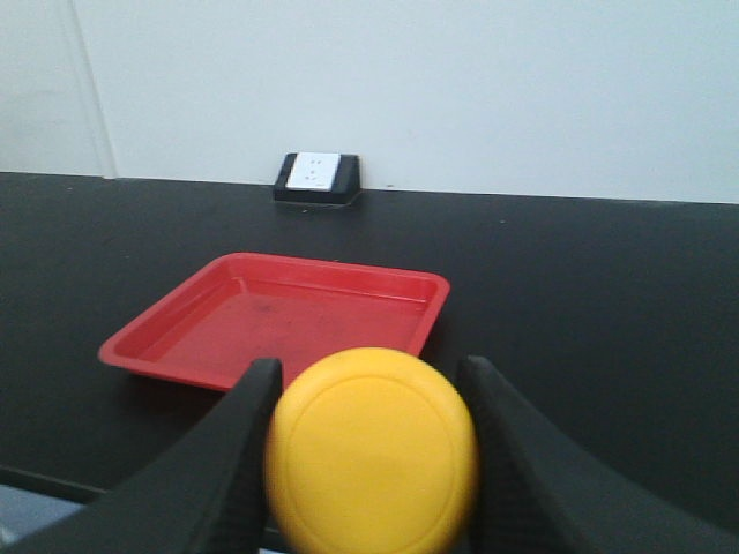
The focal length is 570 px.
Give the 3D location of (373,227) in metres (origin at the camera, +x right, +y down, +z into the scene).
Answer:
(0.009, -0.052, 0.938)

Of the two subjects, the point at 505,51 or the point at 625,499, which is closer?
the point at 625,499

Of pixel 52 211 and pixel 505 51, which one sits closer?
pixel 505 51

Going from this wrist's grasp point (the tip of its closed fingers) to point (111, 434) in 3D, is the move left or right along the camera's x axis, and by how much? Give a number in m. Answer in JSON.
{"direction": "left", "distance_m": 0.239}

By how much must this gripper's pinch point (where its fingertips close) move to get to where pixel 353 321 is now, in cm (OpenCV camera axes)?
(-1.7, 4.3, 55.8)

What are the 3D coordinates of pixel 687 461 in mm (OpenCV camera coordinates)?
(258, 163, 468)

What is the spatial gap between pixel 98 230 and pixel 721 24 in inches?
40.69

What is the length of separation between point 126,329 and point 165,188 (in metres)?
0.608

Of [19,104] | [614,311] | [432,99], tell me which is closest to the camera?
[614,311]

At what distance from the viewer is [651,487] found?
0.447 metres

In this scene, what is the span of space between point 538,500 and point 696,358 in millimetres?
606

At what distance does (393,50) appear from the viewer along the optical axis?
38.63 inches

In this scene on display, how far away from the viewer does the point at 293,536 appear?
96mm

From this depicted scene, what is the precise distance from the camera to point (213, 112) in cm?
113.9

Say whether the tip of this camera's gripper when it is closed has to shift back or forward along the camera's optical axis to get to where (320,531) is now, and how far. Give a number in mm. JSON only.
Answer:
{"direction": "back", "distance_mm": 27}

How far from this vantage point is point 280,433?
0.356 ft

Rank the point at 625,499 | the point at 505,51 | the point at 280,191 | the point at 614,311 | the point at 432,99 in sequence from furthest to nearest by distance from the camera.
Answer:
the point at 280,191 > the point at 432,99 > the point at 505,51 > the point at 614,311 > the point at 625,499

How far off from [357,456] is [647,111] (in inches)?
38.00

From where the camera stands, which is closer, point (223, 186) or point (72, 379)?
point (72, 379)

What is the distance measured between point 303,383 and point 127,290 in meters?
0.756

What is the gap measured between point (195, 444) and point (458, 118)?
97.6cm

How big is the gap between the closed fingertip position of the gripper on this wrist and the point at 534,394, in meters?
0.468

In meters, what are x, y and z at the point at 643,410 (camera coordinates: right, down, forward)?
(0.249, 0.137, 0.524)

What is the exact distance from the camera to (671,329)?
63.4 centimetres

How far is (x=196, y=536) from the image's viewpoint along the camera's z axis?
0.204 ft

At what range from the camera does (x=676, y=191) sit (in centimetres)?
95.5

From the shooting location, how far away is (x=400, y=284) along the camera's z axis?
2.346 feet
